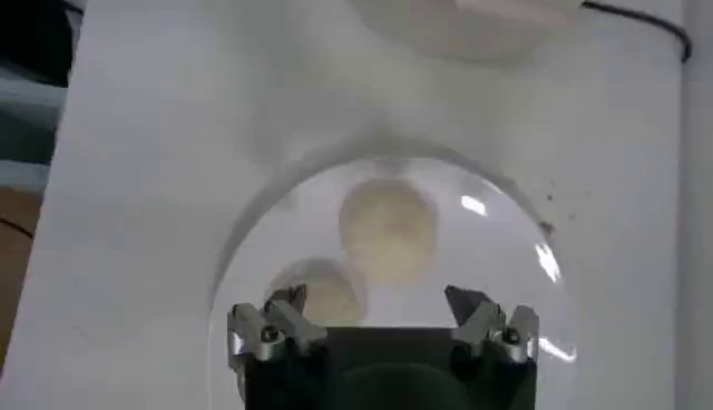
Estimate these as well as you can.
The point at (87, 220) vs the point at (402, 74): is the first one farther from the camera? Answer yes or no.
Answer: no
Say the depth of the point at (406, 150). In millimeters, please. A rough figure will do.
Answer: 346 mm
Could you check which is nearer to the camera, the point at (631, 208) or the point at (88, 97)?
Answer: the point at (88, 97)
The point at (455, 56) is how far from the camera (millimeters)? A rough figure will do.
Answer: 360 mm
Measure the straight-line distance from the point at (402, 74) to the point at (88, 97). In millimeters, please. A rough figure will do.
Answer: 272 mm
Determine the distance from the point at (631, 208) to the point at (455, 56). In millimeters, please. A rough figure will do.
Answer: 243 mm
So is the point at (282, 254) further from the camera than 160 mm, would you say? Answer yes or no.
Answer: yes
